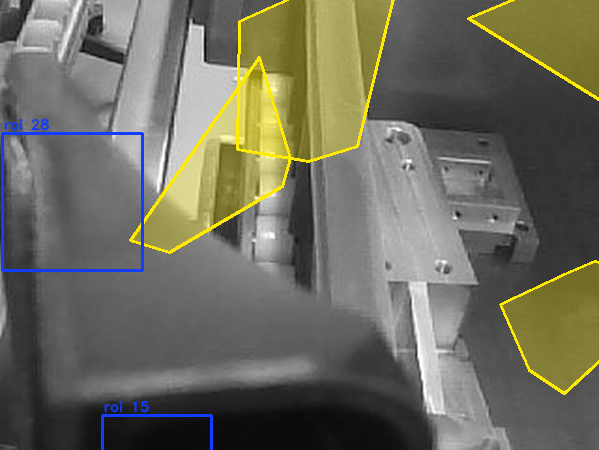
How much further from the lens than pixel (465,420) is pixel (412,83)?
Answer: 0.155 metres
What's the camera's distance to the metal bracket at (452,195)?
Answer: 0.541 metres
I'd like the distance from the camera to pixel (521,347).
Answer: 0.488 metres
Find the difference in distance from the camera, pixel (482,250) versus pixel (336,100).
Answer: 0.192 metres
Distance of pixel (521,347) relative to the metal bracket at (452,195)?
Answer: 0.095 metres
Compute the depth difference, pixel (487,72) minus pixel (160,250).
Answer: 0.500 metres
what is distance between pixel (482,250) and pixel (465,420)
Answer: 0.129 metres
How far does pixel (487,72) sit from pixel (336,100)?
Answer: 0.261 metres
